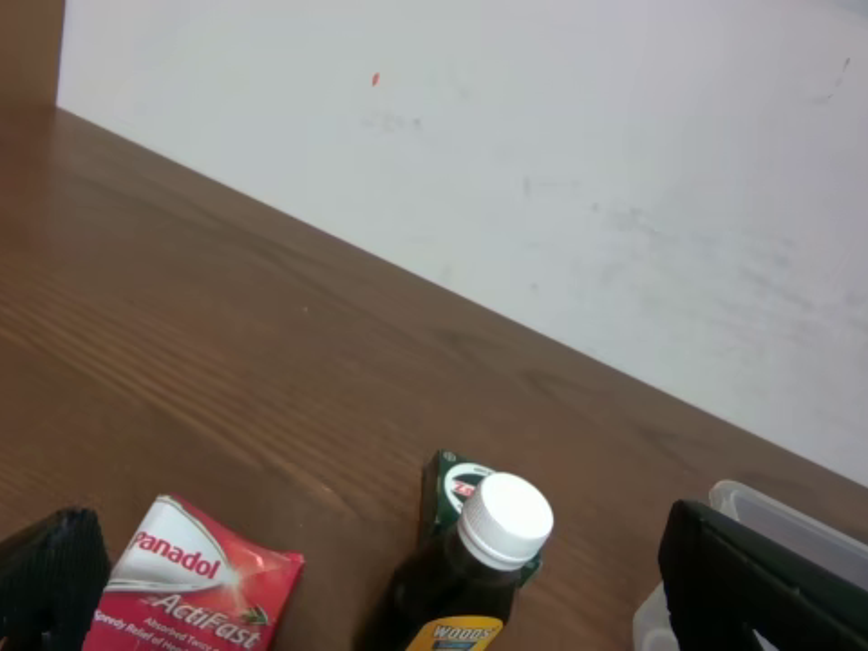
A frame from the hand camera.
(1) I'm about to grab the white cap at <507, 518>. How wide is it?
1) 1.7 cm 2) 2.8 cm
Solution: 2) 2.8 cm
